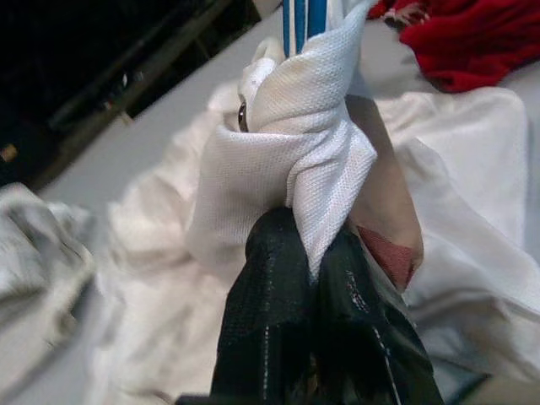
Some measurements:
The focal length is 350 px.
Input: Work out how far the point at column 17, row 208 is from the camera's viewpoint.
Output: 36.0 centimeters
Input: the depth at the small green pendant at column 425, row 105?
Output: I don't see a small green pendant.
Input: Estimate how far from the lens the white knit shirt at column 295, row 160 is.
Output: 7.4 centimeters
